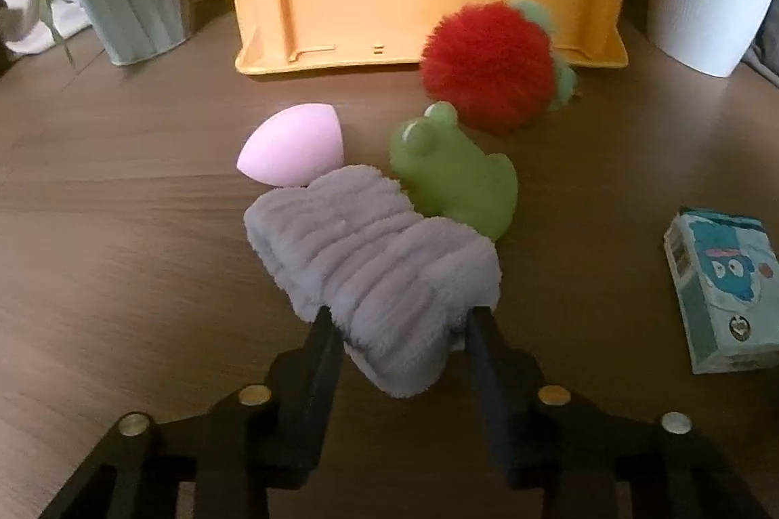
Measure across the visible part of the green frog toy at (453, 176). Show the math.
Physical size ≈ 5.9 cm
Opposite edges: (401, 129), (509, 226)
Apparent size = sqrt((509 - 401)^2 + (226 - 129)^2) = 145 px
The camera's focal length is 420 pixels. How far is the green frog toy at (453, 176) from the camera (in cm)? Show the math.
Depth = focal length * physical size / apparent size = 420 * 5.9 / 145 = 17.1 cm
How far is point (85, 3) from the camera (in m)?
0.248
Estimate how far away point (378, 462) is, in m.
0.114
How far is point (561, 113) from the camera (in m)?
0.243
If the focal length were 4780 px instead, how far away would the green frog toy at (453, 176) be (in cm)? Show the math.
Depth = focal length * physical size / apparent size = 4780 * 5.9 / 145 = 194.5 cm
